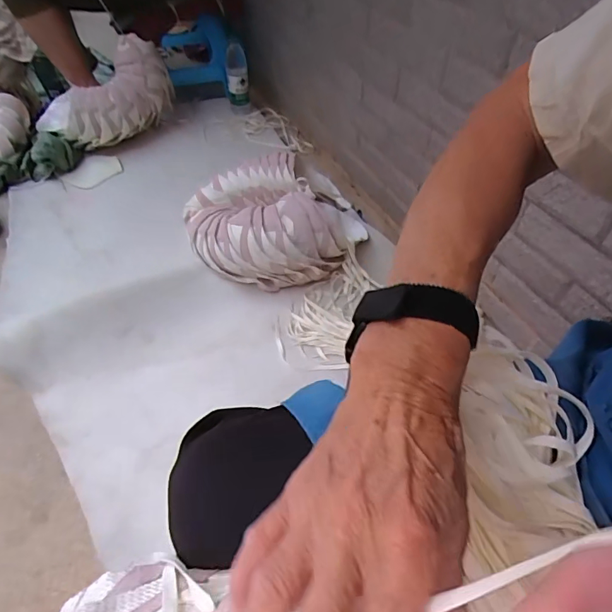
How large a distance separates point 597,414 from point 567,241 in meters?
0.455

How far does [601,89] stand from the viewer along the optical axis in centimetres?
22.8

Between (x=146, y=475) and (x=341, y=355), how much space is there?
0.393 meters

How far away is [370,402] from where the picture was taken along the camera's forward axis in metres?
0.210

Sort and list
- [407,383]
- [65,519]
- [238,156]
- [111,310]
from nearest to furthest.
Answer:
[407,383] < [65,519] < [111,310] < [238,156]

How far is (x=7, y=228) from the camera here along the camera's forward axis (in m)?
1.179

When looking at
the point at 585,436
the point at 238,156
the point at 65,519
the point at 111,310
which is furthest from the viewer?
the point at 238,156

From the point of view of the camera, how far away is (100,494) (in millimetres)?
704

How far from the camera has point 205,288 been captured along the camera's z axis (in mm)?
940

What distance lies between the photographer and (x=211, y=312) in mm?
923

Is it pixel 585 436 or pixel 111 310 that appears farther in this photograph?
pixel 111 310

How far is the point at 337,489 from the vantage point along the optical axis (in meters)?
0.183

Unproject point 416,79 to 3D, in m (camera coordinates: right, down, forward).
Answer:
(0.218, -0.446, 0.876)

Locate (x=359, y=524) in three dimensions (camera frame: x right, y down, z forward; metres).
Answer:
(0.021, 0.083, 0.169)

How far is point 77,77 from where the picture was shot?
54.92 inches

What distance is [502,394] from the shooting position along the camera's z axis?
0.296 metres

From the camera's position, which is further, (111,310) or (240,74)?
(240,74)

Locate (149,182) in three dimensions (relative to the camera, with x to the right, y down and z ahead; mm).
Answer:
(-479, -379, 1361)

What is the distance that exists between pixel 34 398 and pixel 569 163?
35.73 inches

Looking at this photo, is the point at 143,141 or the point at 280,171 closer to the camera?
the point at 280,171

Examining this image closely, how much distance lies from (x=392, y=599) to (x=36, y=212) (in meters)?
1.320

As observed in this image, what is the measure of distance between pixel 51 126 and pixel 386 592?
1.691 m

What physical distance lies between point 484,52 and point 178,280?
0.683 m
